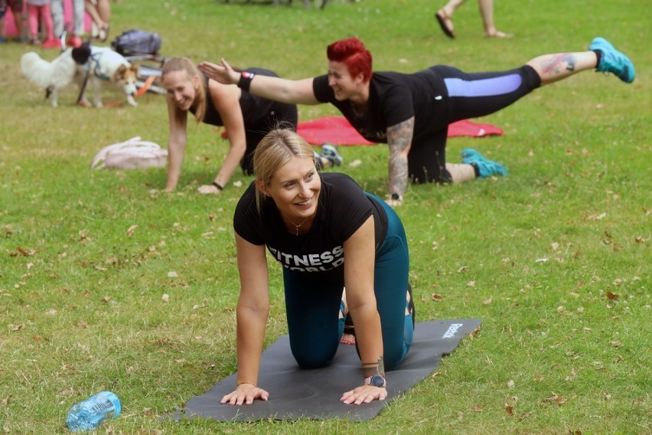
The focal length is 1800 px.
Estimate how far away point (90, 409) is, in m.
8.328
